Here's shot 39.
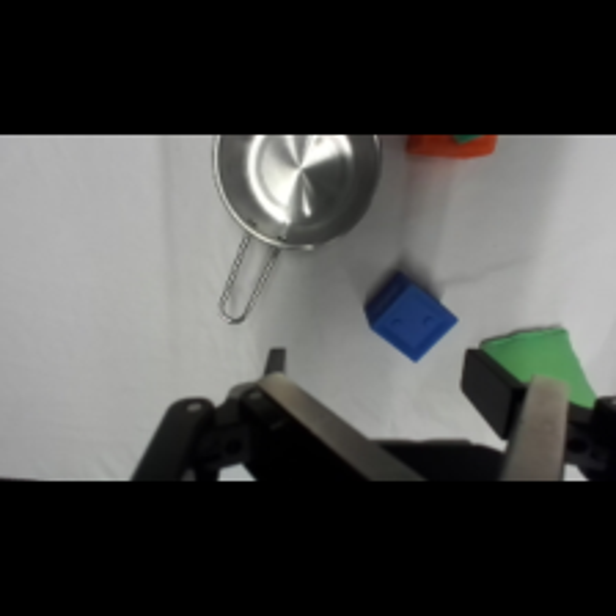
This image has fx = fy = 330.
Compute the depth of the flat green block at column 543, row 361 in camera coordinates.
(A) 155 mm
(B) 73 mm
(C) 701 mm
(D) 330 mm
D
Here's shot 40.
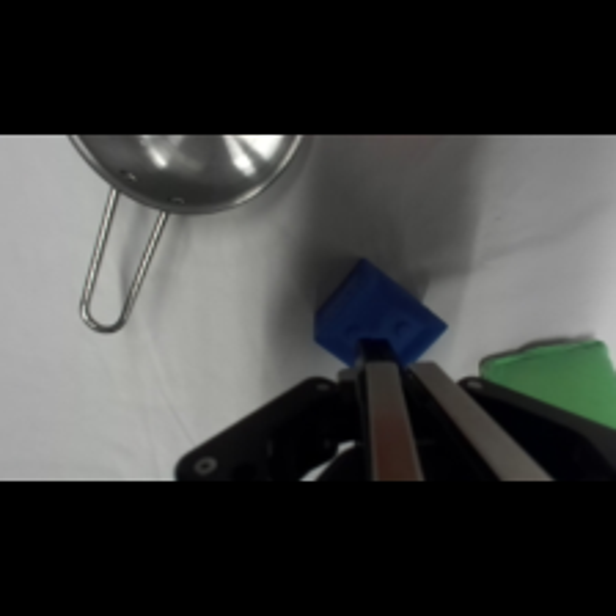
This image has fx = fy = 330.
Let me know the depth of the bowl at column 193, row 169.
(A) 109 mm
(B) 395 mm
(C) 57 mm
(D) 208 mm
D
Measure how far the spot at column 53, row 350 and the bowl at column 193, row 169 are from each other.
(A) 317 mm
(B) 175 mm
B
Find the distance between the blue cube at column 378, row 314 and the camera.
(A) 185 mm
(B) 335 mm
A
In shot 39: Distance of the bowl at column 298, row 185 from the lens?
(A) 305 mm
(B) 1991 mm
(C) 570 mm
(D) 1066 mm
A
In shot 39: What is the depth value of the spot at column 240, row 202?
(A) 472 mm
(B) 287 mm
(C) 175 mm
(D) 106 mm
B
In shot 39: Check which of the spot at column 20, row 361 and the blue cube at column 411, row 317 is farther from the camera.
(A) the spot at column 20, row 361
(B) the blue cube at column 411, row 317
A
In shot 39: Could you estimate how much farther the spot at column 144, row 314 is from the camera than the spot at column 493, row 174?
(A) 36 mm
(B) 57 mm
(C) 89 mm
B
